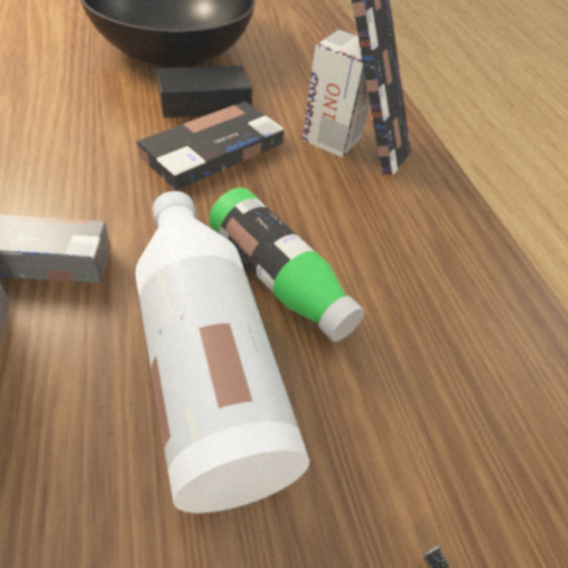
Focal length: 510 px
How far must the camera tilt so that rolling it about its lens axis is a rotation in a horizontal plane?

Roughly 41°.

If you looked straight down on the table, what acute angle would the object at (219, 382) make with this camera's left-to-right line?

Roughly 73°.

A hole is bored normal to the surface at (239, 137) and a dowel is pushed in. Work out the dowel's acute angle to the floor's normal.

Roughly 0°.

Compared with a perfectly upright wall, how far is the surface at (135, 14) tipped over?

Roughly 48°.

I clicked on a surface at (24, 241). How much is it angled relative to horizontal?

Roughly 0°.

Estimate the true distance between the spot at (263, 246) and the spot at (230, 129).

Roughly 18 centimetres.

